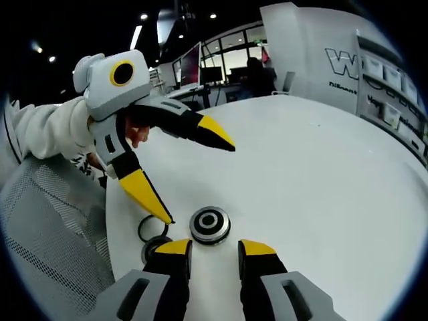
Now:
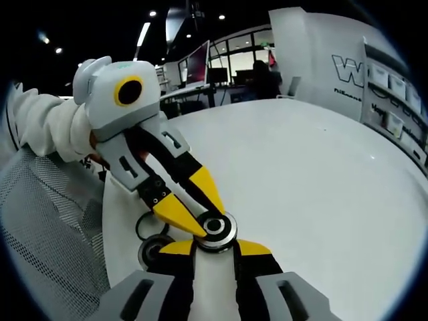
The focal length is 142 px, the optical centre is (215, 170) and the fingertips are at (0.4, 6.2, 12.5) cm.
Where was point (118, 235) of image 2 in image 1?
[122, 238]
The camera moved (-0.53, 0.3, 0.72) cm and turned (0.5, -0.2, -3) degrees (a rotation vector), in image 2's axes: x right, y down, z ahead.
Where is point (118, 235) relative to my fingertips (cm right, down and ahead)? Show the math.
Same point in image 1: (122, 238)
Lens distortion: too large to triangulate
Depth by eye ≈ 13.4 cm
Right of the camera ≈ -12.2 cm
Down from the camera ≈ 8.2 cm
Offset = (right, down, depth) − fingertips = (-12.2, 8.2, 13.4) − (0.4, 6.2, 12.5) = (-12.6, 2.0, 0.9) cm
Between the fingers? no
